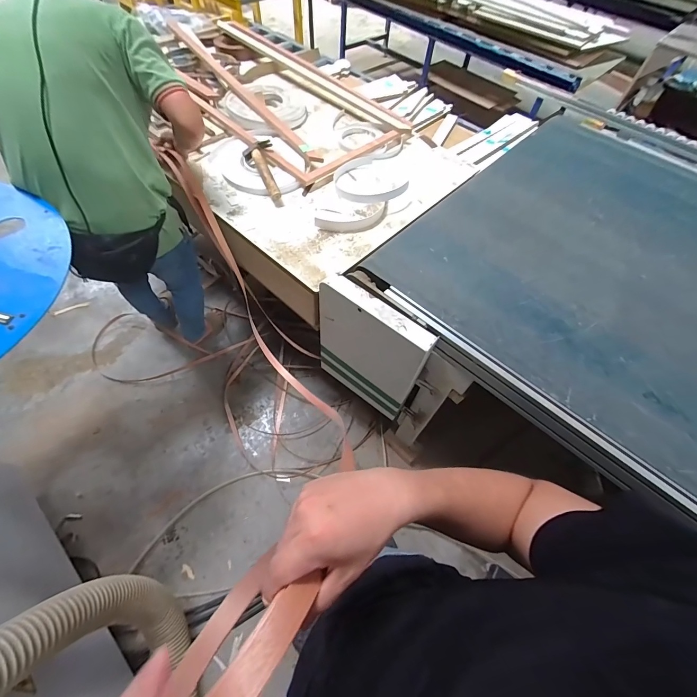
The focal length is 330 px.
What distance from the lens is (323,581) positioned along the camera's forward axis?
0.26 meters

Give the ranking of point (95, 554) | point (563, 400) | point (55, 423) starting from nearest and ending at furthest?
point (563, 400)
point (95, 554)
point (55, 423)

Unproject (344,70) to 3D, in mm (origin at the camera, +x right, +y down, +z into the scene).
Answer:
(-27, -1869, 2212)

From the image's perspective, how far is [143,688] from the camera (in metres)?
0.21

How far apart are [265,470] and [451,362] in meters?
0.96

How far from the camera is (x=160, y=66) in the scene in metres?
0.84

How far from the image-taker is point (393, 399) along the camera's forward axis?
1088mm

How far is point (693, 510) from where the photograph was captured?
0.64m

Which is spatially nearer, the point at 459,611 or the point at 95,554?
the point at 459,611

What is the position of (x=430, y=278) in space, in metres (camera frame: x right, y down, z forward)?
(0.216, -0.184, 0.865)

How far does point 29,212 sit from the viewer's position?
2.684ft

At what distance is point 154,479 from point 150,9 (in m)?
2.33

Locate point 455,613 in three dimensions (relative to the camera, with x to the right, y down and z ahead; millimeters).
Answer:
(83, 204, 254)

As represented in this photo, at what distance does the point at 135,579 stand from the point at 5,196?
1085 mm

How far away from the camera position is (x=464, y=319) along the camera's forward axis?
0.81 meters

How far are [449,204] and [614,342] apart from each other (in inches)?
26.26

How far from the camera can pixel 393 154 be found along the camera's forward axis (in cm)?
134.6

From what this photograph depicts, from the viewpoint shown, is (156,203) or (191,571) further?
(191,571)

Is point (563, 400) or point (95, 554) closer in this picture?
point (563, 400)

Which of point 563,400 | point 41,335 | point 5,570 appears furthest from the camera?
point 41,335

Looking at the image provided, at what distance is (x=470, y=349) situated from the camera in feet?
2.56

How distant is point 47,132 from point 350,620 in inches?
45.32

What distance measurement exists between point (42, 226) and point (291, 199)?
0.67 metres
